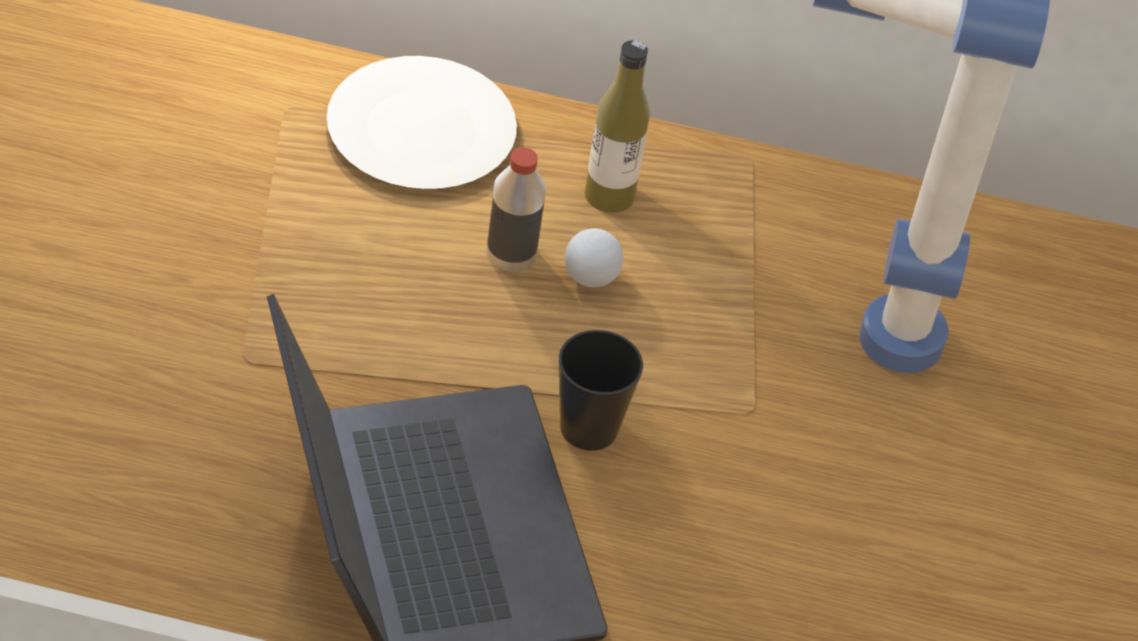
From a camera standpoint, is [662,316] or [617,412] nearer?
[617,412]

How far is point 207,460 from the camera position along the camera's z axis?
8.929ft

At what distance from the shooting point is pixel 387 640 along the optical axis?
256.2cm

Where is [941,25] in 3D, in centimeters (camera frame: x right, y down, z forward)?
(37.9, -30.0, 262.9)

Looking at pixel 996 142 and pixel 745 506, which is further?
pixel 996 142

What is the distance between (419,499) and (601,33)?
0.893 m

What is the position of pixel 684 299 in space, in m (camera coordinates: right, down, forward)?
(0.131, -0.024, 2.947)

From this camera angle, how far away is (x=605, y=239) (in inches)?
114.38

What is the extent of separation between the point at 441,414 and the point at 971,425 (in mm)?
592

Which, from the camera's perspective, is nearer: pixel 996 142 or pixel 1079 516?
pixel 1079 516

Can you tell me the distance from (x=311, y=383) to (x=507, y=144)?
51.4 centimetres

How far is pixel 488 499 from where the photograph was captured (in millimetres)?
2710

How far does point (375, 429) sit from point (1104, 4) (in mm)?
1077

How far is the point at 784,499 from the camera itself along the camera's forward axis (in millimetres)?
2771

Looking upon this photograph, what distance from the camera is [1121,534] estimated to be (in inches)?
109.83

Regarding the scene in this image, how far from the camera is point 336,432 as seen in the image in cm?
274.7

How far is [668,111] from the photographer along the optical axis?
11.285 feet

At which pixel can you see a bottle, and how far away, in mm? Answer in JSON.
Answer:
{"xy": [516, 213], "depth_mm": 2876}
